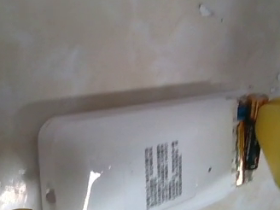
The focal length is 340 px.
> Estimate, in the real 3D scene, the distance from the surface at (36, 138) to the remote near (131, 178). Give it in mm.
40 mm
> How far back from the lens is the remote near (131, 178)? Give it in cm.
13.1 cm
